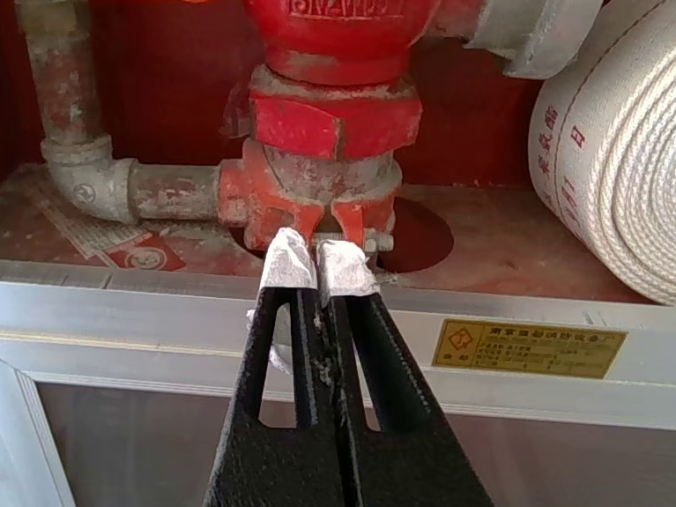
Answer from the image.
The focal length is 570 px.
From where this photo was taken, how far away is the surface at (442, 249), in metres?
0.368 metres
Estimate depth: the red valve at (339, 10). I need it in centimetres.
25.0 centimetres
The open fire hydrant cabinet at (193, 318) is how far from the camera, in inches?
11.7 inches
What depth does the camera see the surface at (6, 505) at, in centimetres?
39.8 centimetres
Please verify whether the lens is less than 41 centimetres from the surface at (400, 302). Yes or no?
yes
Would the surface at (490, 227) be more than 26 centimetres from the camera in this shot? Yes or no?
yes
